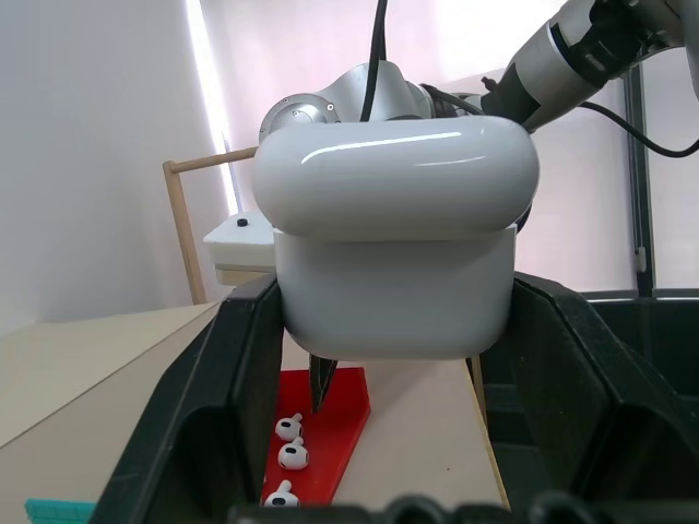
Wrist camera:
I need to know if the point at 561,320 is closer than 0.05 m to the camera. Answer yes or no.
no

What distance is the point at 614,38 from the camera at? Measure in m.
0.268 m

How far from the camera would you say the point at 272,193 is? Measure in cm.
7.5 cm

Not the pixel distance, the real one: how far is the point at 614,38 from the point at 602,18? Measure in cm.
1.5 cm

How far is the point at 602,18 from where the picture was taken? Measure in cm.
26.6 cm

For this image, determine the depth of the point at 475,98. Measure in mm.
370 mm

